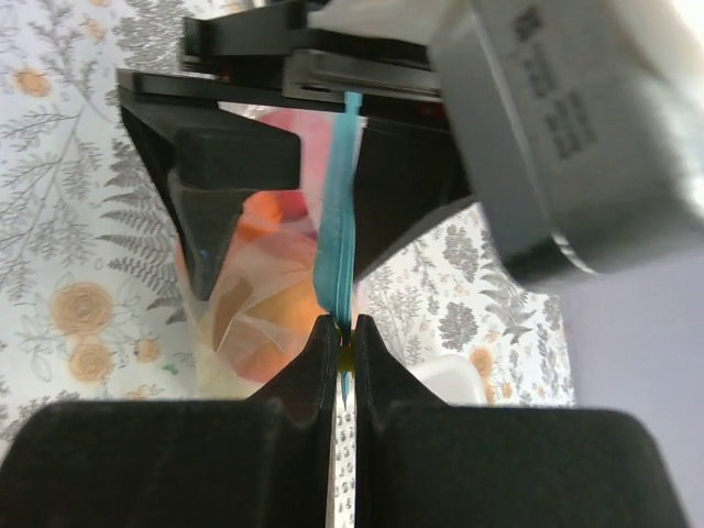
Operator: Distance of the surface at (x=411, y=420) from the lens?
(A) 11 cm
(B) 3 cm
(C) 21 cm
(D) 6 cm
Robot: (B) 3 cm
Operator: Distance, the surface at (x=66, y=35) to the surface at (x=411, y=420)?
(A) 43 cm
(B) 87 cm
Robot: (A) 43 cm
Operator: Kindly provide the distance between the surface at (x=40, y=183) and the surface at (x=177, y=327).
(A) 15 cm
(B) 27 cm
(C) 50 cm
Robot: (A) 15 cm
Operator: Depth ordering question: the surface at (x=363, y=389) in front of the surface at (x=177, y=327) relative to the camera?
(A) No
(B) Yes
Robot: (B) Yes
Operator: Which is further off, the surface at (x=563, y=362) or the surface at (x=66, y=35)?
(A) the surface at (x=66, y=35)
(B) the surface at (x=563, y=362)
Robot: (B) the surface at (x=563, y=362)
